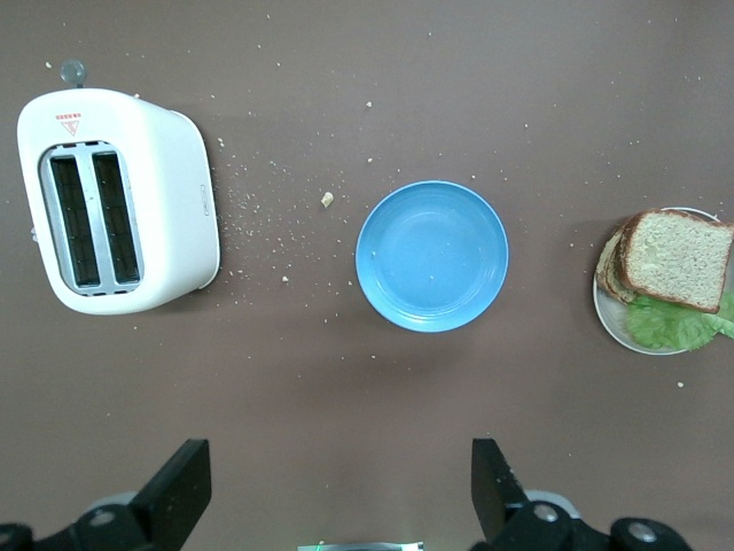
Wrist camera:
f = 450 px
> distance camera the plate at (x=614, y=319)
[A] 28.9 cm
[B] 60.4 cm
[B]
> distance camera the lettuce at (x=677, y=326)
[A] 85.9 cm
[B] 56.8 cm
[B]
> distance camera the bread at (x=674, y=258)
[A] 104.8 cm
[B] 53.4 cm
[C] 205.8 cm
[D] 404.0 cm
[B]
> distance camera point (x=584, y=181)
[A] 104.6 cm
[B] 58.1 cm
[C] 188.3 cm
[B]
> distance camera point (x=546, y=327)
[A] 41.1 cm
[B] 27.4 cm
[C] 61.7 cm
[C]
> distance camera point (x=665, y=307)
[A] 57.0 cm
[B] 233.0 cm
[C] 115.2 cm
[A]
